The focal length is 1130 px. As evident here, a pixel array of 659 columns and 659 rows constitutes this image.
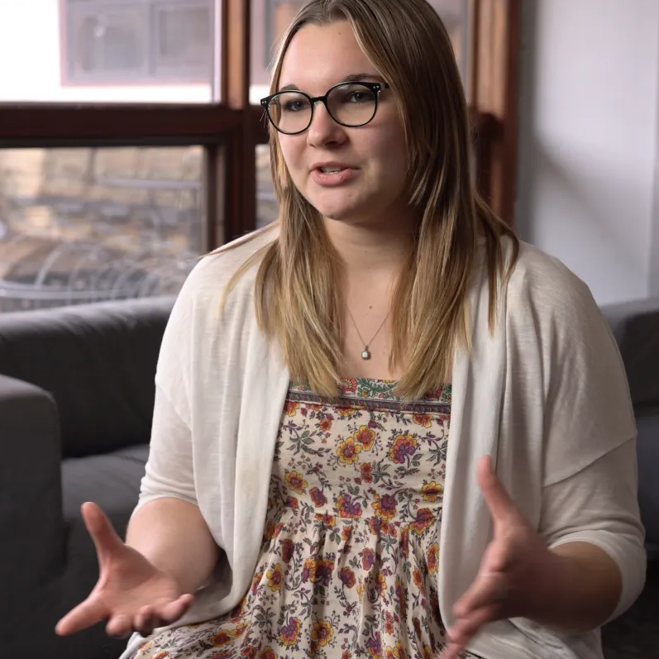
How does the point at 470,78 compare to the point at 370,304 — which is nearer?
the point at 370,304

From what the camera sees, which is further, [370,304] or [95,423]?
[95,423]

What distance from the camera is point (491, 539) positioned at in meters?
1.30

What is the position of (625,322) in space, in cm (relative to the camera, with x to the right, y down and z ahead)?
(84, -2, 322)

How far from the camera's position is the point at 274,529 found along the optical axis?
1339 millimetres

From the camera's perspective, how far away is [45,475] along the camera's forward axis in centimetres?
223

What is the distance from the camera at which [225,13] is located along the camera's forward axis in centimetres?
378

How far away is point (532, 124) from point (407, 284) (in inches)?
136

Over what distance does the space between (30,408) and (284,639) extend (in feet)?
3.57

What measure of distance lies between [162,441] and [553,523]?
476 mm

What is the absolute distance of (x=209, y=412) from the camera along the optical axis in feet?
4.43

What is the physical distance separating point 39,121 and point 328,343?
86.4 inches

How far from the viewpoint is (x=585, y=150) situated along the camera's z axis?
14.7 feet

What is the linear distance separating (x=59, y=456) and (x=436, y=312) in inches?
46.0

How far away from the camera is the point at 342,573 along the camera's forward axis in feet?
4.25

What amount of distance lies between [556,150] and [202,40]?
1585 mm

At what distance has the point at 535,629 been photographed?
1289 mm

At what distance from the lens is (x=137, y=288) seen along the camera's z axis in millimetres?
3685

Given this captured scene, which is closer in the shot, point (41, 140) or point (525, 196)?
point (41, 140)

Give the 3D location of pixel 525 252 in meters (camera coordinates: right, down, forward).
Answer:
(0.23, -0.09, 1.34)

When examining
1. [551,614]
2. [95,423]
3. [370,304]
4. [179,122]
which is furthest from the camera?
[179,122]

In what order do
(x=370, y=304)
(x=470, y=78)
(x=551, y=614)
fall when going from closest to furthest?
(x=551, y=614) → (x=370, y=304) → (x=470, y=78)

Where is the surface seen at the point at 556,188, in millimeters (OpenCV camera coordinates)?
(924, -573, 4617)
